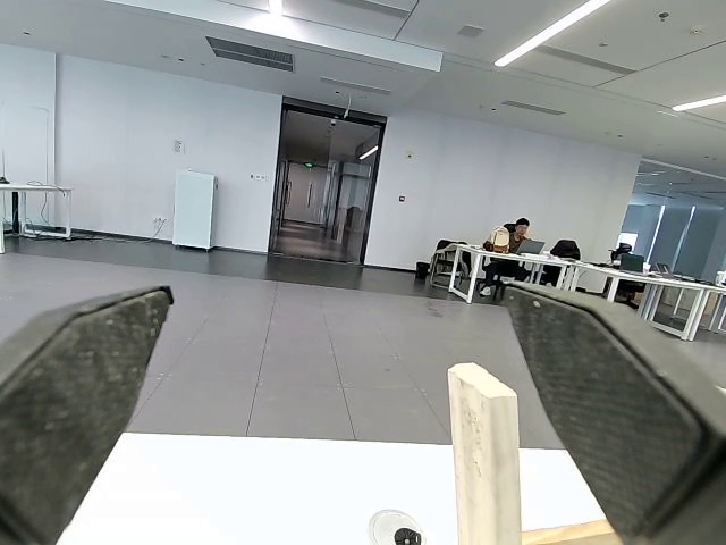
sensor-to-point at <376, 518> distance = 36.1 centimetres
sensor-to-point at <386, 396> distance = 202.6 centimetres
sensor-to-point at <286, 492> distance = 37.5 centimetres
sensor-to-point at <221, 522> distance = 33.0 centimetres
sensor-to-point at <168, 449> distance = 40.4 centimetres
